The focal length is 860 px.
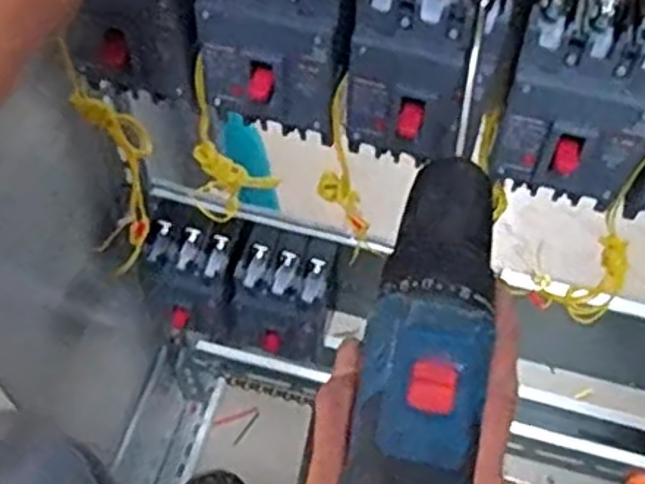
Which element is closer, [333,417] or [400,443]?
[400,443]

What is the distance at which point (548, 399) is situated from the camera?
1.235 metres

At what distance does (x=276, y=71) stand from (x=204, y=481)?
62.4 centimetres

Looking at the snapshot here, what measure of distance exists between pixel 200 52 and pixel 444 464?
0.274m

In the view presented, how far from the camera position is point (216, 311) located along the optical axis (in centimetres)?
73.8

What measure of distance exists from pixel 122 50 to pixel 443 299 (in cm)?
25.3

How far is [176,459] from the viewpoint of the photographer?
4.028 feet

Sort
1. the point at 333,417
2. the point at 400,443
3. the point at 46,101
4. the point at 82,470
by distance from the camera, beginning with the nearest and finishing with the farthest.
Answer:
the point at 400,443
the point at 333,417
the point at 82,470
the point at 46,101

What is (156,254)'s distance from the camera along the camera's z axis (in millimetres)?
724

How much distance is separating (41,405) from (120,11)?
47.3 cm

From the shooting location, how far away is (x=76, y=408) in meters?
0.872

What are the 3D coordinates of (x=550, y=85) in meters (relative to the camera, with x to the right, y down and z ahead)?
(0.114, -0.078, 0.418)

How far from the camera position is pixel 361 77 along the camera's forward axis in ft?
1.471

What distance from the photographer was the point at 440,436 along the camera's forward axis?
30.2cm

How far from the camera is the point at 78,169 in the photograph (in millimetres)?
688

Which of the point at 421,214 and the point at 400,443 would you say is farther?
the point at 421,214

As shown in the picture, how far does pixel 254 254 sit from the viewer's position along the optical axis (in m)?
0.717

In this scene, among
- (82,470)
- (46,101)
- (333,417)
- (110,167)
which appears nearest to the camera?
(333,417)

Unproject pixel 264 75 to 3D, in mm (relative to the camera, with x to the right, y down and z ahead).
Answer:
(-30, -90, 460)

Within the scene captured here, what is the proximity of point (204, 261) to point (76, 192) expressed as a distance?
116mm

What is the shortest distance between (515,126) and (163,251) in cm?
37.0

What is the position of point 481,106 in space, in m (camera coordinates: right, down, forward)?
(0.082, -0.070, 0.430)

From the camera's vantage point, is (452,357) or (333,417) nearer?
(452,357)
